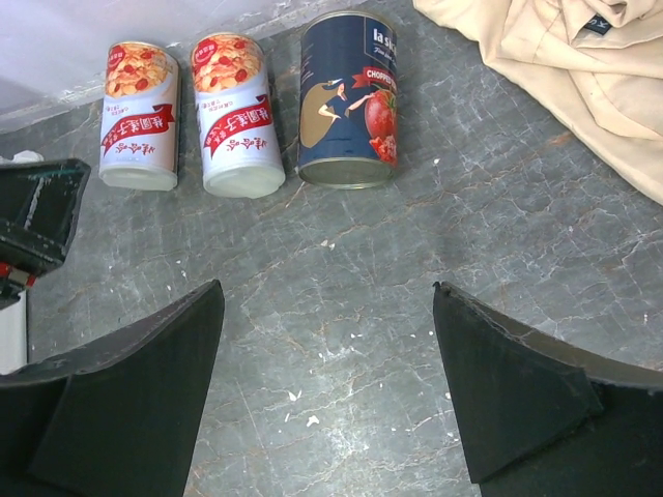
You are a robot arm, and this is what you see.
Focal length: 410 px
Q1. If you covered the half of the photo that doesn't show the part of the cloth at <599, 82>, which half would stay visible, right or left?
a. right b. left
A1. a

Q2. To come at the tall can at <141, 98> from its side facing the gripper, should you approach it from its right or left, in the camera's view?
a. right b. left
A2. a

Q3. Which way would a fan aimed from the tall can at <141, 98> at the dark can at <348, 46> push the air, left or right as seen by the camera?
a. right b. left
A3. a

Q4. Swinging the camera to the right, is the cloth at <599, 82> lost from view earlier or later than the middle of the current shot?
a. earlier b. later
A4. b

